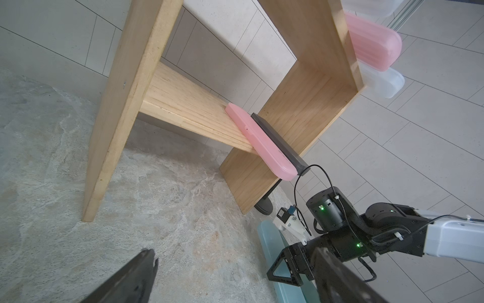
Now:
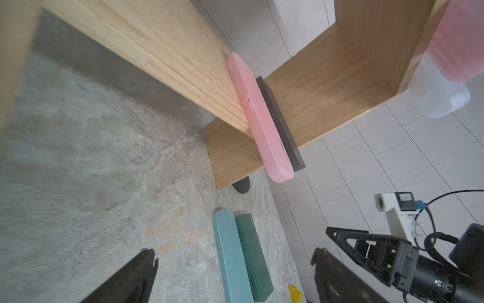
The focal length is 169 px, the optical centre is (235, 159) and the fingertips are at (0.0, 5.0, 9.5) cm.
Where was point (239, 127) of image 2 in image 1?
[245, 149]
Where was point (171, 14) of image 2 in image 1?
[186, 94]
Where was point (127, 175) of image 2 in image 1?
[171, 211]
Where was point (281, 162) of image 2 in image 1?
[283, 164]
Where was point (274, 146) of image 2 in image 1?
[275, 154]
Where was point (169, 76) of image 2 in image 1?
[195, 125]
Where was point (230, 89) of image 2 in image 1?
[232, 125]
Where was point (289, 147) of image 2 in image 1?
[289, 154]
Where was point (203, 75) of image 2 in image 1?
[213, 121]
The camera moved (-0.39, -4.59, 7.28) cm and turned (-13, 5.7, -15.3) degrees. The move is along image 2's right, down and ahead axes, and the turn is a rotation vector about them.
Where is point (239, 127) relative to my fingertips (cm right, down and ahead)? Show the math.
Match in image 1: (245, 149)
Lens distortion: small, but non-square pixels can throw off triangulation
Depth by eye ≈ 24.5 cm
Right of the camera ≈ 0.6 cm
Down from the camera ≈ -4.2 cm
Offset = (right, down, depth) - fingertips = (0.6, -4.2, 24.5) - (0.0, 5.0, 9.5) = (0.6, -9.2, 15.0) cm
If I closed now, would that point be between the fingertips? no
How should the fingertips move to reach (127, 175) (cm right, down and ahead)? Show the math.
Match in image 1: (171, 211)
Lens distortion: small, but non-square pixels can throw off triangulation
Depth by eye ≈ 28.6 cm
Right of the camera ≈ -18.1 cm
Down from the camera ≈ 2.5 cm
Offset = (right, down, depth) - fingertips = (-18.1, 2.5, 28.6) - (0.0, 5.0, 9.5) = (-18.1, -2.5, 19.1) cm
If I closed now, would that point be between the fingertips? no
